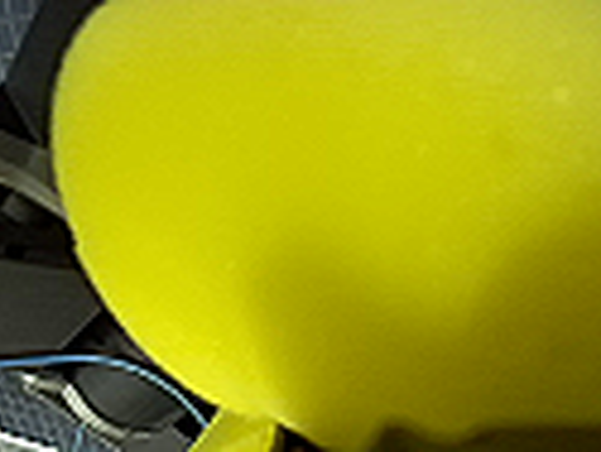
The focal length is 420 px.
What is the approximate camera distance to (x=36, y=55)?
0.404m

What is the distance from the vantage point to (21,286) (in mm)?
217

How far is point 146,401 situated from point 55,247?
0.456 ft

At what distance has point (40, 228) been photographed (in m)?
0.218

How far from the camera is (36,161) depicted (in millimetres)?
225

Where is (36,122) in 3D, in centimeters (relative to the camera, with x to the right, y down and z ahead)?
(-27.5, -10.8, 41.3)

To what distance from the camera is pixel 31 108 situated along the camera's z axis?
0.415m

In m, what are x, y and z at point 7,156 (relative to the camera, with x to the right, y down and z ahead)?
(-0.159, -0.038, 0.214)

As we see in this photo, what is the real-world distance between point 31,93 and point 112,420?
336 millimetres

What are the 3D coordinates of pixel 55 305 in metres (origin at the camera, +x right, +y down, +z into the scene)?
(-0.145, 0.047, 0.235)

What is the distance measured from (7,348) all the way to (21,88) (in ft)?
0.953

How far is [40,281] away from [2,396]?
1.267 meters

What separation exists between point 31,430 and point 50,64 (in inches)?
47.75

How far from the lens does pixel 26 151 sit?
0.732ft

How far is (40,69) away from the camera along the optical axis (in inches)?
15.88

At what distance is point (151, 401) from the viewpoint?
0.291 m

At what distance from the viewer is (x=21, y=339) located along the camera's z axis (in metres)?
0.258
